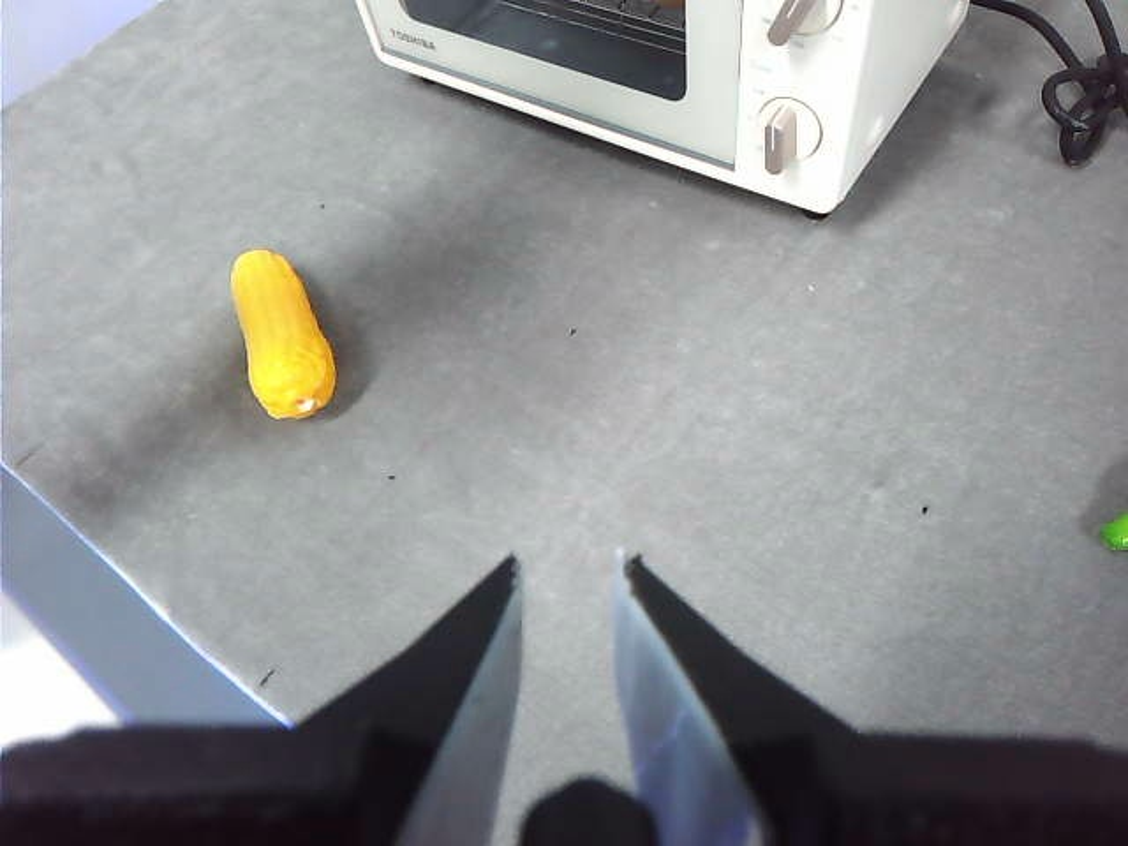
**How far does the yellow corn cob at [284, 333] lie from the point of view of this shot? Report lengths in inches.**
17.6

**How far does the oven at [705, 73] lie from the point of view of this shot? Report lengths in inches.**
17.1

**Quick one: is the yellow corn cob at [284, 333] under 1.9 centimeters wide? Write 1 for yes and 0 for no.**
0

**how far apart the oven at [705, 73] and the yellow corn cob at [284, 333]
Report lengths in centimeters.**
27.3

